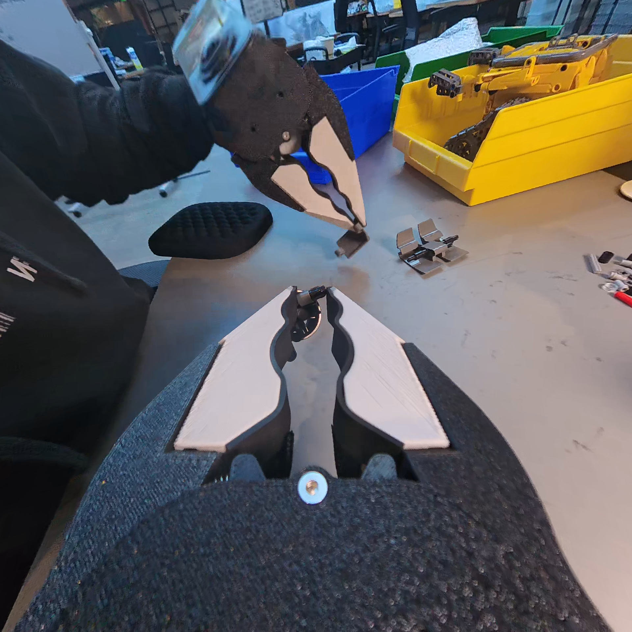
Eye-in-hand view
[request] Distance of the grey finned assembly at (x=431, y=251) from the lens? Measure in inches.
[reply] 10.6in.
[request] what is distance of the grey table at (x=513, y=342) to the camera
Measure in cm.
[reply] 20.2cm.
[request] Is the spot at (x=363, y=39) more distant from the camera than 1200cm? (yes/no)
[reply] No.
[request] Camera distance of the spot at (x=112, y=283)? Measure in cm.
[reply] 25.6cm.
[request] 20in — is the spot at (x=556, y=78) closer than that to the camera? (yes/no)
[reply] Yes.
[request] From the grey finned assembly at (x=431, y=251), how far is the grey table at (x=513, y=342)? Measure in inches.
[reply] 4.4in.
